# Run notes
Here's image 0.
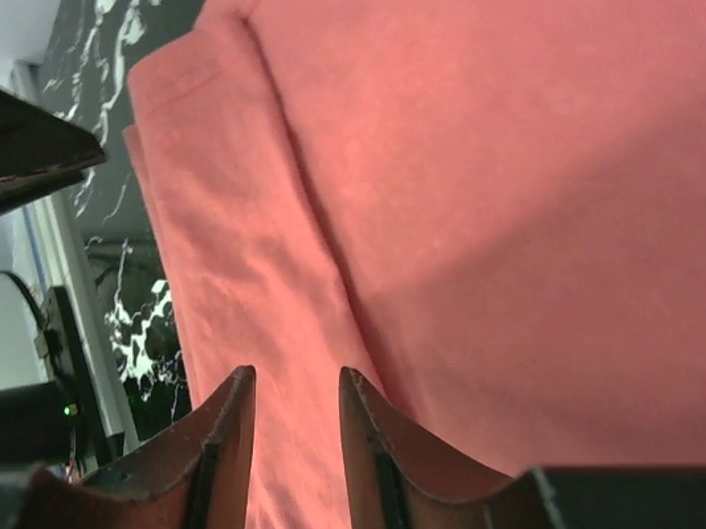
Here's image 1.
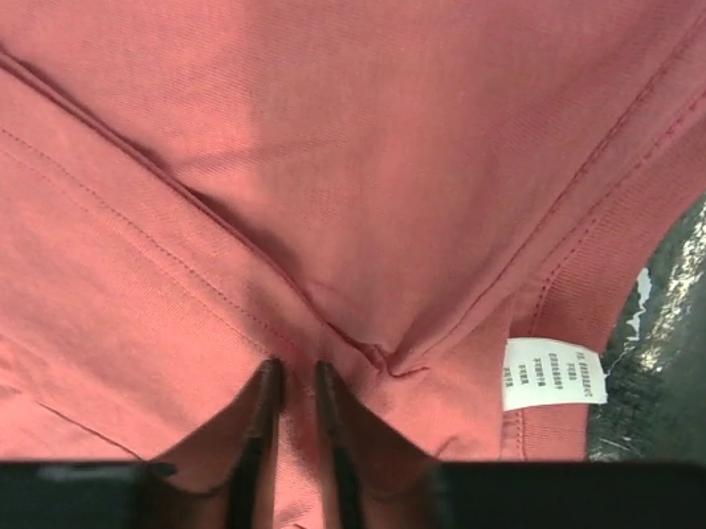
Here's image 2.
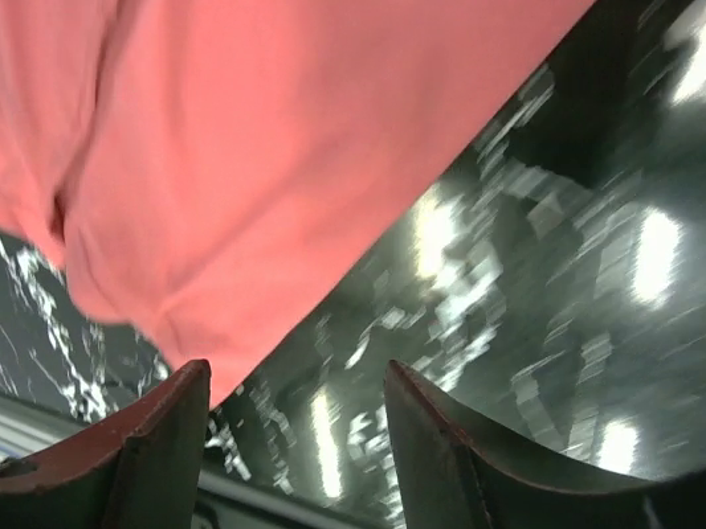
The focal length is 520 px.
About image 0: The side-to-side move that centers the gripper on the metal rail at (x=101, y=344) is 5.4 in to the left.
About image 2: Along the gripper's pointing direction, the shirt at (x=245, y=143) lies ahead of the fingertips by 4.3 in.
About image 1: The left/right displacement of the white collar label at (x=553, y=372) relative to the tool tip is 2.8 in to the right.
